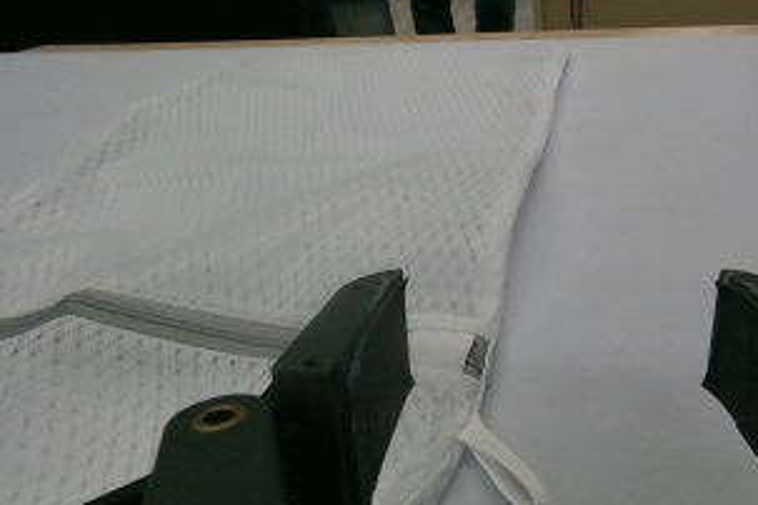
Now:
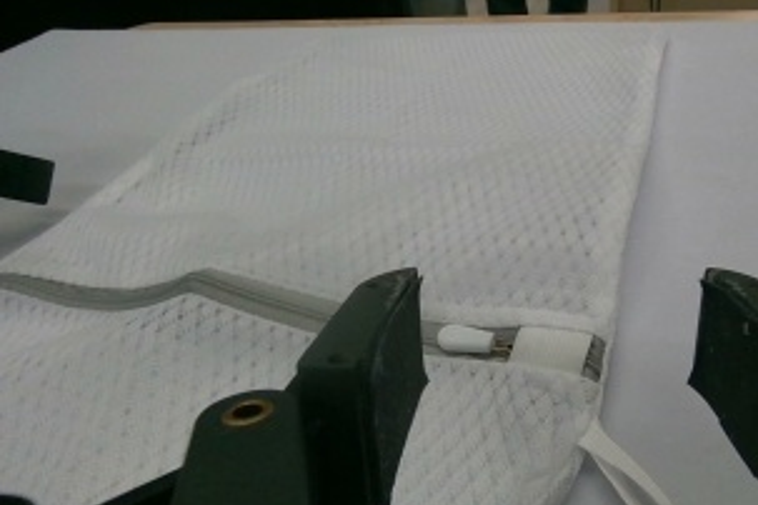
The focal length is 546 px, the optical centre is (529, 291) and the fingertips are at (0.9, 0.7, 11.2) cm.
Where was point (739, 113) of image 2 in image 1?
[629, 124]
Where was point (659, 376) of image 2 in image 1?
[538, 372]
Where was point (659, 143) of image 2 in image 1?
[553, 152]
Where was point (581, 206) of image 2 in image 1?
[469, 212]
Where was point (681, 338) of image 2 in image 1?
[561, 335]
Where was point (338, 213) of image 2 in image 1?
[233, 229]
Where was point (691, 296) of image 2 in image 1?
[576, 296]
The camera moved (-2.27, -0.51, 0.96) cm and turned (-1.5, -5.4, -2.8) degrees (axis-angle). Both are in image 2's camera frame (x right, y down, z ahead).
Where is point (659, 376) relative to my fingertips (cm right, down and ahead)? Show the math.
Same point in image 1: (538, 372)
Lens distortion: small
Corrected for the turn = (538, 372) rotated by (1.5, 5.4, 2.8) degrees = (586, 359)
Disparity in x = 586 − 659 = -73 px
Pixels from centre = 586 − 529 = 57 px
Depth = (focal length × move right − pixels from centre × move ahead) / disparity = (546 × (-2.27) − 57 × 0.96) / (-73) = (-1239.42 − 54.72) / (-73) = -1294.14 / (-73) = 17.7 cm
Right of the camera = (x − centre x) × depth / focal length = (659 − 529) × 17.7 / 546 = 4.2 cm
Down from the camera = (y − centre y) × depth / focal length = (376 − 291) × 17.7 / 546 = 2.8 cm
Offset = (right, down, depth) − fingertips = (4.2, 2.8, 17.7) − (0.9, 0.7, 11.2) = (3.3, 2.1, 6.5) cm
Is that point where the fingertips would close? no
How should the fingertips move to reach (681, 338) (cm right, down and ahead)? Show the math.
Same point in image 1: (561, 335)
Lens distortion: small
Corrected for the turn = (561, 335) rotated by (1.5, 5.4, 2.8) degrees = (611, 324)
Disparity in x = 611 − 681 = -70 px
Pixels from centre = 611 − 529 = 82 px
Depth = (focal length × move right − pixels from centre × move ahead) / disparity = (546 × (-2.27) − 82 × 0.96) / (-70) = (-1239.42 − 78.72) / (-70) = -1318.14 / (-70) = 18.8 cm
Right of the camera = (x − centre x) × depth / focal length = (681 − 529) × 18.8 / 546 = 5.2 cm
Down from the camera = (y − centre y) × depth / focal length = (338 − 291) × 18.8 / 546 = 1.6 cm
Offset = (right, down, depth) − fingertips = (5.2, 1.6, 18.8) − (0.9, 0.7, 11.2) = (4.3, 0.9, 7.6) cm
Is that point where the fingertips would close? no
